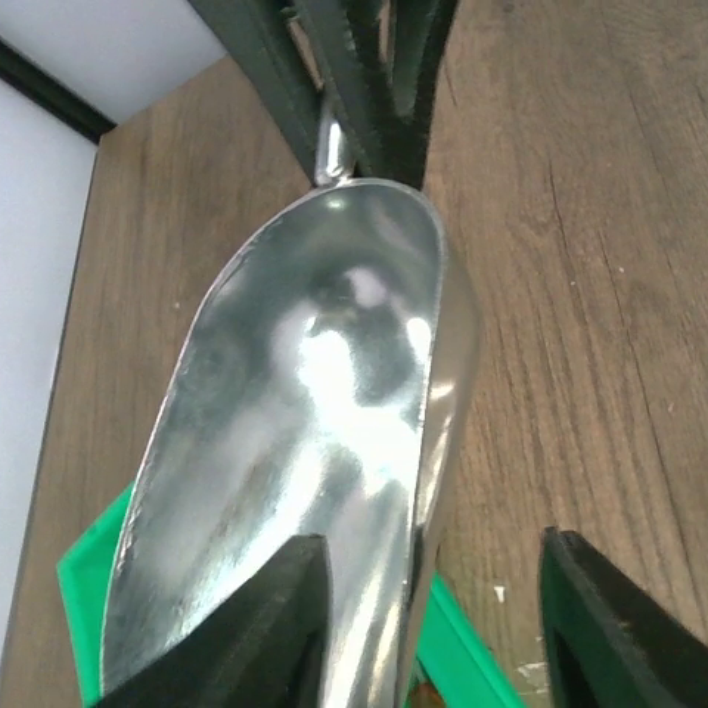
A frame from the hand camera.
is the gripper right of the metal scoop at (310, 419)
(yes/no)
yes

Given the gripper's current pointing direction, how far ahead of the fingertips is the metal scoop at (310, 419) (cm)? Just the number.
2.0

